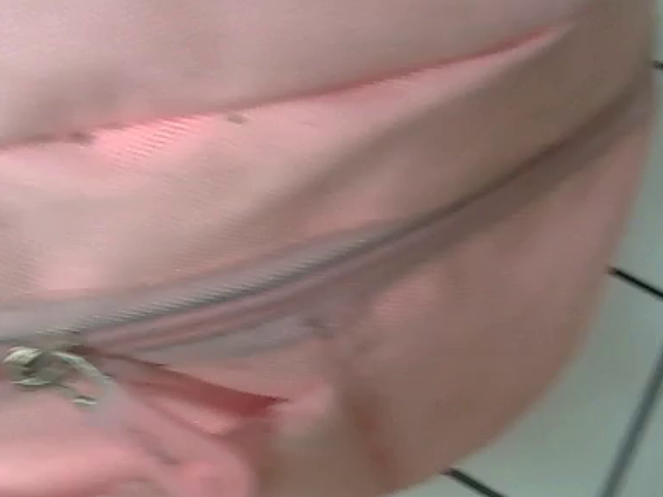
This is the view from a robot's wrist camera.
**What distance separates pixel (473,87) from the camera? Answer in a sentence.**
The distance from the camera to pixel (473,87) is 11.2 cm.

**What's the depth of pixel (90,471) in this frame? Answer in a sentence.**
In camera coordinates, pixel (90,471) has a depth of 12.5 cm.

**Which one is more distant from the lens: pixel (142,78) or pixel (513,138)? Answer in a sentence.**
Of pixel (142,78) and pixel (513,138), the more remote from the camera is pixel (513,138).

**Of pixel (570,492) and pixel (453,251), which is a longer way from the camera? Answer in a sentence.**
Ranking pixel (570,492) and pixel (453,251) by depth, the farther comes out as pixel (570,492).

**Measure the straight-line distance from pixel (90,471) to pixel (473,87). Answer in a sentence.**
Taking depth into account, pixel (90,471) and pixel (473,87) are 9.7 cm apart.

